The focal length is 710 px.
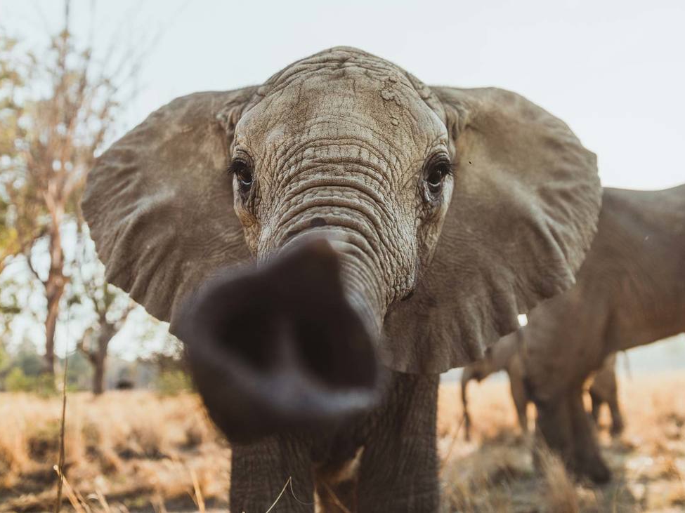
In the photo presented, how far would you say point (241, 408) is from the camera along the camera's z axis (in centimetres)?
116

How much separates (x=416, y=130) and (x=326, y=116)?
33 centimetres

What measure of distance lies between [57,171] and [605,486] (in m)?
15.2

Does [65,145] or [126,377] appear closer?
[65,145]

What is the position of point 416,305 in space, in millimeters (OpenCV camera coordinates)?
(282, 188, 2691)

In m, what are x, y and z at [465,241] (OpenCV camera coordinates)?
(0.49, -0.06, 2.79)

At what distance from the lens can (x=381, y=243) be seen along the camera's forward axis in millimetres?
2011

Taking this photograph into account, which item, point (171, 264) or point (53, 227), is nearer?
point (171, 264)

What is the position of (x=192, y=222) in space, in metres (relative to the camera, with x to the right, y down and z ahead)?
(-0.59, -0.13, 2.84)

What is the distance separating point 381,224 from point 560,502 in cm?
275

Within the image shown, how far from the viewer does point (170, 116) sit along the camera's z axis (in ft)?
10.4

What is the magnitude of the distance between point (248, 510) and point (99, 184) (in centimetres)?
163

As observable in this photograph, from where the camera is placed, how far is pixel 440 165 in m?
2.49

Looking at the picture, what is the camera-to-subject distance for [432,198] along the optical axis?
96.9 inches

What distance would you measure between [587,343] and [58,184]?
1481cm

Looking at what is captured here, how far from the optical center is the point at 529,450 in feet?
25.5

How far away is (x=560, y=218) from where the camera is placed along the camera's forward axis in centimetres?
310

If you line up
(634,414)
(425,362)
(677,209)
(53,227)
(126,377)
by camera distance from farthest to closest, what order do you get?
(126,377) > (53,227) > (634,414) > (677,209) > (425,362)

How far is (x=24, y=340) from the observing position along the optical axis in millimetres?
41084

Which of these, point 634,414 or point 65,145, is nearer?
point 634,414

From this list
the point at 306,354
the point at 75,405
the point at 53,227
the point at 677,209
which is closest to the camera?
the point at 306,354

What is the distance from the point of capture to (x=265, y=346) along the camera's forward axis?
122 centimetres

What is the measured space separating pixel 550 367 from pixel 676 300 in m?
1.27
